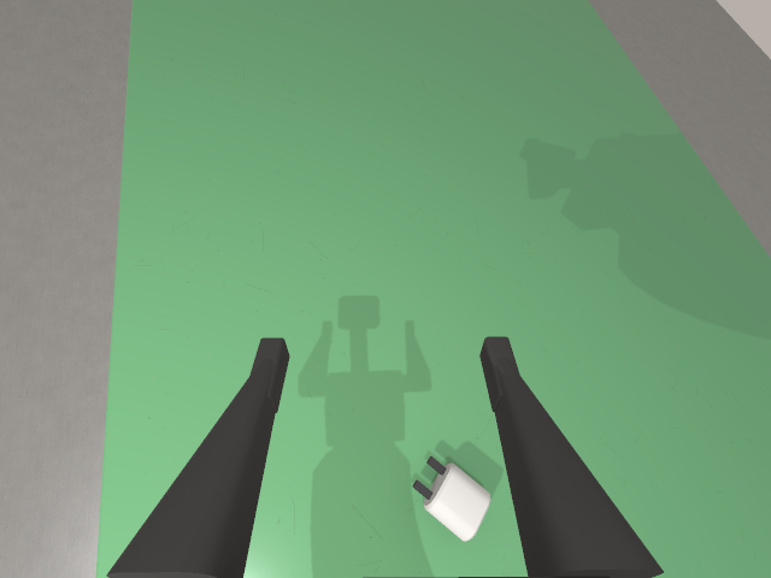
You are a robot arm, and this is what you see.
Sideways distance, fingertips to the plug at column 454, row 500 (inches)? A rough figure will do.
Estimate: 2 inches right.
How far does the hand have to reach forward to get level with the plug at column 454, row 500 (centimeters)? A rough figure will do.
Approximately 2 centimeters.
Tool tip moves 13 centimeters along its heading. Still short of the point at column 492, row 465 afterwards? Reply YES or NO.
NO
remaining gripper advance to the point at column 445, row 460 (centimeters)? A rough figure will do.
Roughly 5 centimeters ahead of the tips.
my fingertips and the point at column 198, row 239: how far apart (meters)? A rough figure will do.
0.31 meters.
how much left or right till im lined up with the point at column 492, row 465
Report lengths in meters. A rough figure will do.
0.10 meters right, more or less.
